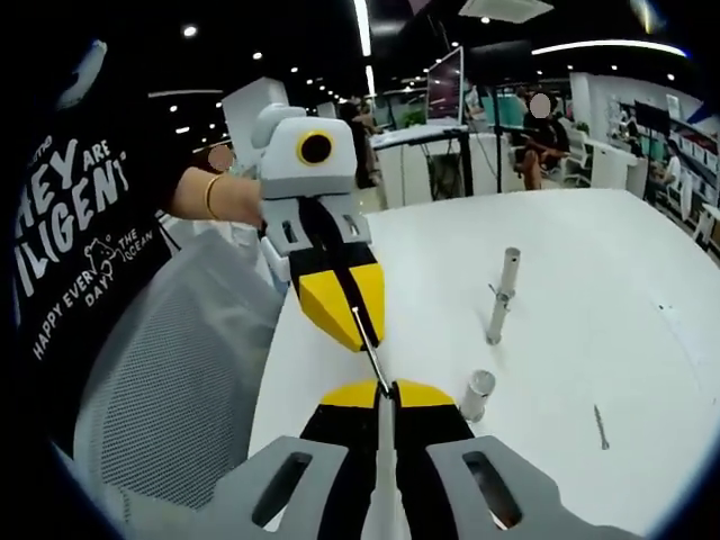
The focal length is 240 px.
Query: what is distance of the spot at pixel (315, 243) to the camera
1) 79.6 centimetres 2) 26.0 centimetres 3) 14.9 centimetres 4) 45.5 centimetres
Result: 3) 14.9 centimetres
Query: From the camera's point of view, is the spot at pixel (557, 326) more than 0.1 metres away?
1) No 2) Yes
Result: 2) Yes
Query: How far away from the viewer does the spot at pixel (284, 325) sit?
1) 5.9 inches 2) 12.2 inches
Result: 2) 12.2 inches
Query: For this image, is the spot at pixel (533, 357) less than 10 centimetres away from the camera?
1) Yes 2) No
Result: 2) No
